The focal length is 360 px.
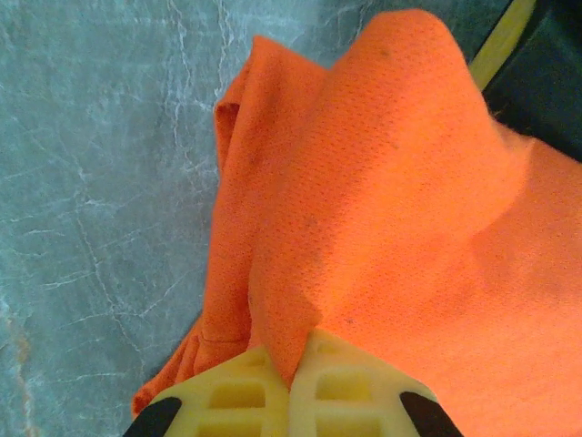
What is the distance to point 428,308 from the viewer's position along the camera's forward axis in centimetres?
11.2

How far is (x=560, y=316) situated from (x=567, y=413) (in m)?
0.05

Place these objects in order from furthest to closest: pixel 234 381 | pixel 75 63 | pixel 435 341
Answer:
pixel 75 63
pixel 435 341
pixel 234 381

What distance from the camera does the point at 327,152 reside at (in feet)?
0.26

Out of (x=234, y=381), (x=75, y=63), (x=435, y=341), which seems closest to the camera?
(x=234, y=381)

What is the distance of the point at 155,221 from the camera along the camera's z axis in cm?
15.6

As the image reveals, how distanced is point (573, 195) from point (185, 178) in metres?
0.14

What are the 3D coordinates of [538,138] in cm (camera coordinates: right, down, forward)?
(8.1, -2.6, 11.4)

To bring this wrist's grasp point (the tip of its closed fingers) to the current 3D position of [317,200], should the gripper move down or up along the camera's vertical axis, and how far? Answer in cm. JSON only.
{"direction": "up", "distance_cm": 3.9}

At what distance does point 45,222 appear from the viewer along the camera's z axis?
0.15 metres

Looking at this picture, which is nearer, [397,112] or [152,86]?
[397,112]

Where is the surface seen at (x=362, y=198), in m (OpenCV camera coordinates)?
(0.018, -0.005, 0.083)

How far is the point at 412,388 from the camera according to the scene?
6.4 cm

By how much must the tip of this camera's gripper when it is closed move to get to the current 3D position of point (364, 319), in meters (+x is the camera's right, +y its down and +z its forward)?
(0.022, -0.006, 0.011)

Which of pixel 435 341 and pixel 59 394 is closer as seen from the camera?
pixel 435 341

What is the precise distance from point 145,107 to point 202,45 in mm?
35

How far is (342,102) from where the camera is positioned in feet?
0.26

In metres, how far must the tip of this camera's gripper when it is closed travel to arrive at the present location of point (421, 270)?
0.05

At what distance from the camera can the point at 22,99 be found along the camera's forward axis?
14.6 cm

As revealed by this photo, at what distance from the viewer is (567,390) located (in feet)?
0.44

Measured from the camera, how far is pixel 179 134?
0.499 ft

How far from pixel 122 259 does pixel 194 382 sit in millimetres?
105

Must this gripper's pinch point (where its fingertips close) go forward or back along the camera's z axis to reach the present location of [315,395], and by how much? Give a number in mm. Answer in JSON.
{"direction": "back", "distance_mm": 30}

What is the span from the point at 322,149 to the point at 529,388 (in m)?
0.12

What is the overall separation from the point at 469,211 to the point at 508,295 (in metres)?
0.03

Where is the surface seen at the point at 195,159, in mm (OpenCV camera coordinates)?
(-39, -26, 154)
